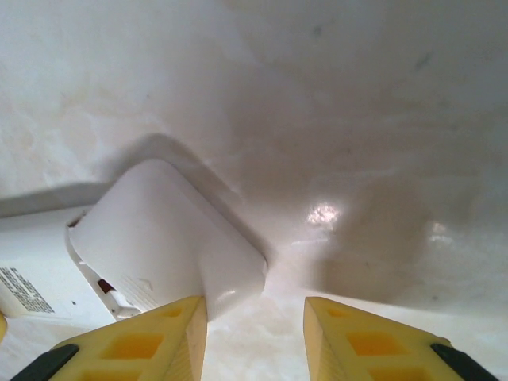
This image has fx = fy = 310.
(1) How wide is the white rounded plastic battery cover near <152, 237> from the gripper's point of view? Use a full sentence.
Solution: Width-wise, the white rounded plastic battery cover near <152, 237> comes in at 51 millimeters.
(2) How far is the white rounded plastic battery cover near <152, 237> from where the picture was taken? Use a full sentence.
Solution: In this image, the depth of the white rounded plastic battery cover near <152, 237> is roughly 90 millimeters.
